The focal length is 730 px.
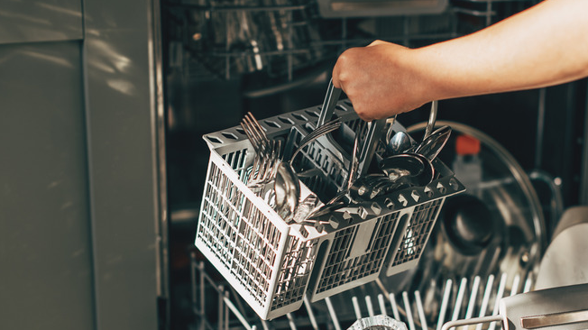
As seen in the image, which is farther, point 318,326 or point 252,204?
point 318,326

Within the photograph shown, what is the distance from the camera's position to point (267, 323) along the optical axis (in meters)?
1.24

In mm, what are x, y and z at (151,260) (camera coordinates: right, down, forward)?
(-219, 147, 1129)

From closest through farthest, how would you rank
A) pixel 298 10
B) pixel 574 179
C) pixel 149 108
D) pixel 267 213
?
pixel 267 213 → pixel 149 108 → pixel 298 10 → pixel 574 179

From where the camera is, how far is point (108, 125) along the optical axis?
1058 mm

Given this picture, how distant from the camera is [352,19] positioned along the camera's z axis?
1375 mm

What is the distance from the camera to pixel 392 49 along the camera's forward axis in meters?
0.74

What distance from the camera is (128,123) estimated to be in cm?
107

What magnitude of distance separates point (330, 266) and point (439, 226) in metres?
0.67

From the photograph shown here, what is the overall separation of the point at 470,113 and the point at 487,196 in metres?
0.19

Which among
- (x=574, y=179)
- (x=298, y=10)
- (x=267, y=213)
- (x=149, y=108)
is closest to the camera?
(x=267, y=213)

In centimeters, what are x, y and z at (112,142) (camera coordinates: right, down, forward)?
(-26, -3, 107)

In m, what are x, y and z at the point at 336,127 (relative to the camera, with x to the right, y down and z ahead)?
(0.05, -0.04, 0.81)

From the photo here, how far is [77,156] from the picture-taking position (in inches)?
42.0

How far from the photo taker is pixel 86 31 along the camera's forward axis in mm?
1018

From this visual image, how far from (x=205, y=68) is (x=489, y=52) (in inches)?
26.9

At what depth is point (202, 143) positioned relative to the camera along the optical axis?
4.71 feet

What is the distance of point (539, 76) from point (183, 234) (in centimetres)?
92

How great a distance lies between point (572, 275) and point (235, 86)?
0.69m

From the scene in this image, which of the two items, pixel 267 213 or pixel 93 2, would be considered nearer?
pixel 267 213

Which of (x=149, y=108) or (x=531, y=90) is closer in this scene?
(x=149, y=108)

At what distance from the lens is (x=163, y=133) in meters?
1.11

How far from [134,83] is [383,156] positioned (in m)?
0.40
